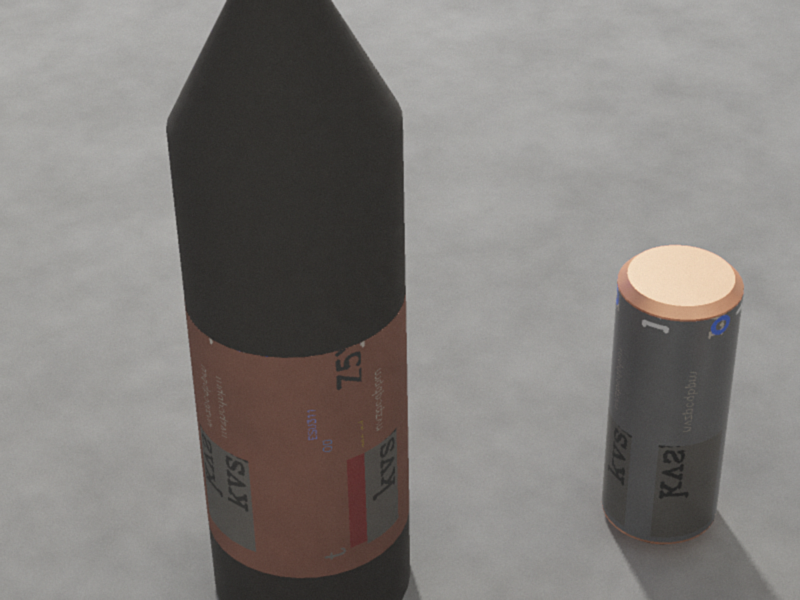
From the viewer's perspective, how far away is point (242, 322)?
639 mm

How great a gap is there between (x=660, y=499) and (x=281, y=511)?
178mm

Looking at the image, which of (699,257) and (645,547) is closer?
(699,257)

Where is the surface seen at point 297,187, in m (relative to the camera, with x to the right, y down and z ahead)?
(-0.036, -0.040, 0.601)

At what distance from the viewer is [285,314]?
633mm

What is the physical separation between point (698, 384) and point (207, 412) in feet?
0.680

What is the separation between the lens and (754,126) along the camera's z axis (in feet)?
3.579

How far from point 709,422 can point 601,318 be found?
19.1cm

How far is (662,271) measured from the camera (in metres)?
0.724

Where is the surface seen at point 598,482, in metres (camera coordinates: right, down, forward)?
(0.095, 0.087, 0.816)

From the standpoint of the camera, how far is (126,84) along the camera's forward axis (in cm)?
115.0

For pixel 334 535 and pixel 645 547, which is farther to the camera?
pixel 645 547

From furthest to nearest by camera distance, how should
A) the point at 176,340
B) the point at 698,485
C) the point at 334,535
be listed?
the point at 176,340
the point at 698,485
the point at 334,535

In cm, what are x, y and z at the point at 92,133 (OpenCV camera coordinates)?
(-19.7, -10.7, 109.6)

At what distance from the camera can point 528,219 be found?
1.006m

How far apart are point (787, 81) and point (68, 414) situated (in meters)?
0.546

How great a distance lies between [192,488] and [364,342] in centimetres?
20.0

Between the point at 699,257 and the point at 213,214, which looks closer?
the point at 213,214

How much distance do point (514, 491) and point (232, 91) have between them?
0.956ft

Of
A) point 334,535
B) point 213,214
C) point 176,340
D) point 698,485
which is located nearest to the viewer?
point 213,214

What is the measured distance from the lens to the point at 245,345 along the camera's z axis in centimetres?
64.5

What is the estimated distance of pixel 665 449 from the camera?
74.3cm

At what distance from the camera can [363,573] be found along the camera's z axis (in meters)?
0.720
